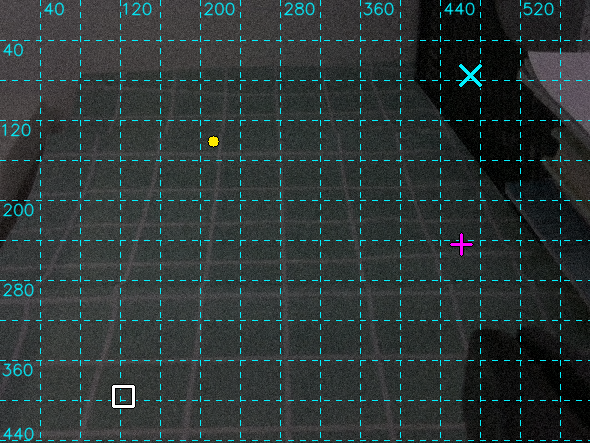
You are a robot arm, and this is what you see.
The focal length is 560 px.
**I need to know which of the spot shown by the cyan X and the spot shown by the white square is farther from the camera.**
The spot shown by the cyan X.

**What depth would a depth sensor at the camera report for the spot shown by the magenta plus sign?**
0.370 m.

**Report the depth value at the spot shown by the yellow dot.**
0.468 m.

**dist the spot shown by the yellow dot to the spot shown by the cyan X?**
0.214 m.

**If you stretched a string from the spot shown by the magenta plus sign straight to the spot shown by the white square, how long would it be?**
0.226 m.

